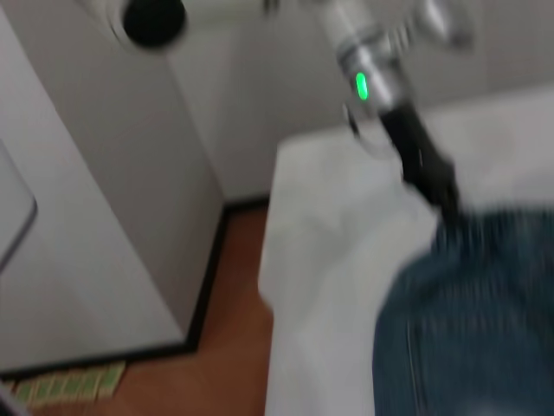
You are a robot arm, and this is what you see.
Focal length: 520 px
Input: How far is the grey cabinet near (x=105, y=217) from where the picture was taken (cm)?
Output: 130.6 centimeters.
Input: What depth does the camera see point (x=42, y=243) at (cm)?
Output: 135.0 centimeters.
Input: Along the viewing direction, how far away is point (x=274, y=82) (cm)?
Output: 171.6 centimeters.
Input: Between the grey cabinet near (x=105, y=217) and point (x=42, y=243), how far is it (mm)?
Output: 190 millimeters.
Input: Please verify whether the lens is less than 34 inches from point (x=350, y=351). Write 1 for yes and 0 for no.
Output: 1
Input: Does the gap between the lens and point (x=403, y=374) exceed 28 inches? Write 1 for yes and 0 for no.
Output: 0
